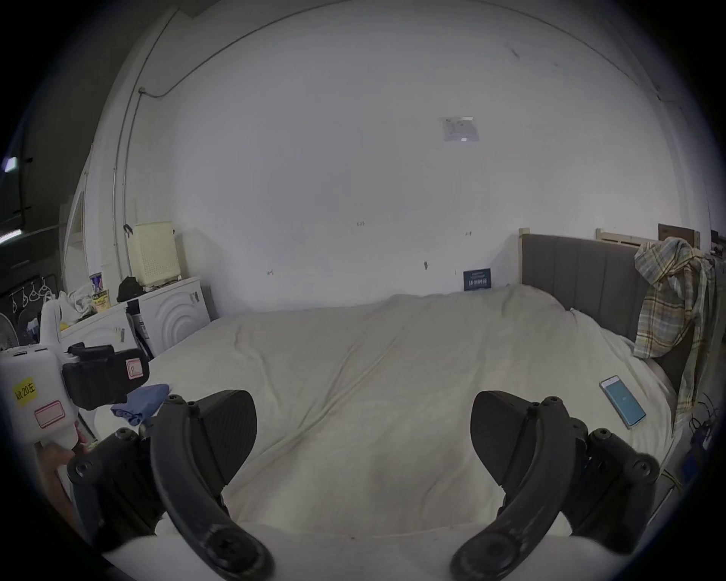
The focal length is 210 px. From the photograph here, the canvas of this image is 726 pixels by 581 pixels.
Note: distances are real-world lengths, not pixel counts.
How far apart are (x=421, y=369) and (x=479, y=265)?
85.7cm

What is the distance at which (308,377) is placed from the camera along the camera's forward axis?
1.945 feet

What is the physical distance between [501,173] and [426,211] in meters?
0.540

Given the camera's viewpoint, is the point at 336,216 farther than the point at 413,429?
Yes

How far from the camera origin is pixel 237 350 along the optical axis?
0.797 m

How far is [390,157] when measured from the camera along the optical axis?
1056 millimetres

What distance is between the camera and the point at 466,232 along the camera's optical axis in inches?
43.42

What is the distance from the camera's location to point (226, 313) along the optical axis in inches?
58.48

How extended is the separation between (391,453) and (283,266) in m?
1.219

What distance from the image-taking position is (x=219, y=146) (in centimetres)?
114.4

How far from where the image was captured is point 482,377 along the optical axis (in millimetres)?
456

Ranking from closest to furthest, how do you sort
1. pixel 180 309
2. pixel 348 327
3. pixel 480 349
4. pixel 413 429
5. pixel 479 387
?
1. pixel 413 429
2. pixel 479 387
3. pixel 480 349
4. pixel 348 327
5. pixel 180 309

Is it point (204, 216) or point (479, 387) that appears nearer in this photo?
point (479, 387)

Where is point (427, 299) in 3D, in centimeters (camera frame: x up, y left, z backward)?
(-4.6, -34.4, -111.1)

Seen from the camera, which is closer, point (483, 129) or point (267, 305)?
point (483, 129)

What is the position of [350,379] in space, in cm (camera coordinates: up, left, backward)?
(-24.6, 3.4, -56.2)

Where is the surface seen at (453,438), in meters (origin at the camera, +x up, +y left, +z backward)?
(-0.282, -0.174, -0.327)

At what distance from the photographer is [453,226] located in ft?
3.630

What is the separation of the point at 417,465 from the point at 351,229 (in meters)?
1.128

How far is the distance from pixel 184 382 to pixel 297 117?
60.67 inches

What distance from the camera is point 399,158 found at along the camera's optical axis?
105.1 cm

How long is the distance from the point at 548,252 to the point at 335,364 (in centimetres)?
101.8

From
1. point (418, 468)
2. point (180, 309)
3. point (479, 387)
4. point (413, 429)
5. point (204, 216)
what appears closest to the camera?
point (418, 468)
